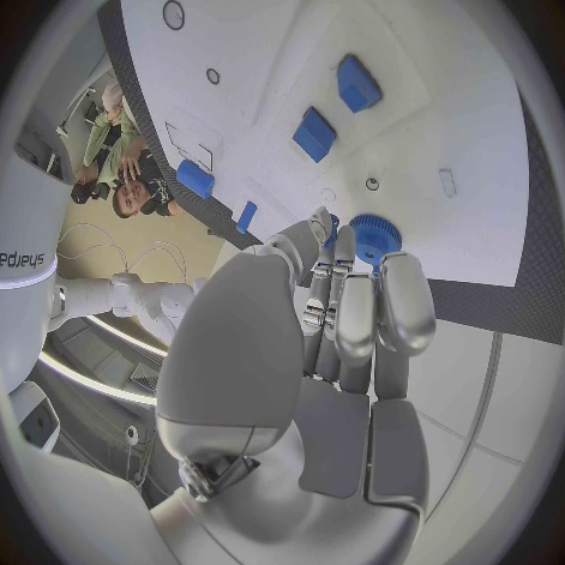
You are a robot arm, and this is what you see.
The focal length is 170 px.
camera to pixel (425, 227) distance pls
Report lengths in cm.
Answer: 10.7 centimetres.
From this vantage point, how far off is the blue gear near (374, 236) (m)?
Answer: 0.140 metres.
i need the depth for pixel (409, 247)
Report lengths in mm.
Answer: 139 millimetres.
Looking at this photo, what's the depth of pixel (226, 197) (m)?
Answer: 0.289 metres.
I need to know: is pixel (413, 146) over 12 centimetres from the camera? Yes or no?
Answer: No.
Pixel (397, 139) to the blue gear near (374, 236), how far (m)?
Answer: 0.081 metres.
